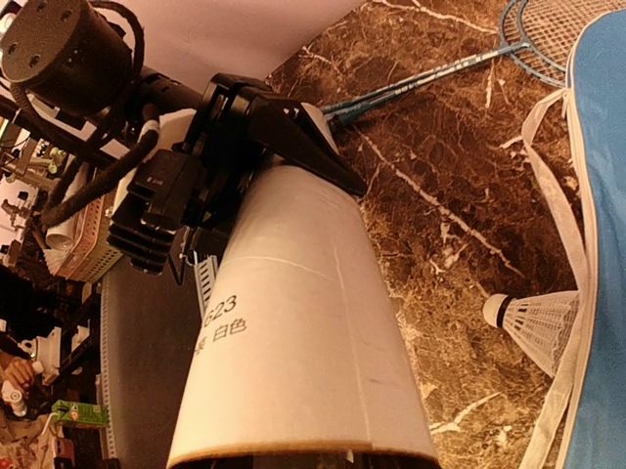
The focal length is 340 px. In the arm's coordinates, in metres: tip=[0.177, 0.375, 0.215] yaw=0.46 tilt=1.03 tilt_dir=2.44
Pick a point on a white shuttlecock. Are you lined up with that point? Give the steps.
White shuttlecock: at (538, 321)
Spot straight below the gripper: (305, 405)
Gap right in the picture: about 0.083 m
Gap up in the picture: about 0.033 m
Picture right, in the arm's axes = (cos(yaw), sin(yaw)) = (cos(0.46), sin(0.46)) = (0.896, 0.444)
Picture up, in the arm's axes = (-sin(yaw), cos(yaw)) = (-0.444, 0.896)
Move = gap right * picture right + gap up * picture up = 0.083 * (0.896, 0.444) + 0.033 * (-0.444, 0.896) = (0.060, 0.066) m
New position = tip + move = (0.177, 0.375) + (0.060, 0.066) = (0.237, 0.441) m
Length of the move = sqrt(0.060^2 + 0.066^2) = 0.089 m
Lined up (within 0.02 m)? 0.089 >= 0.02, so no
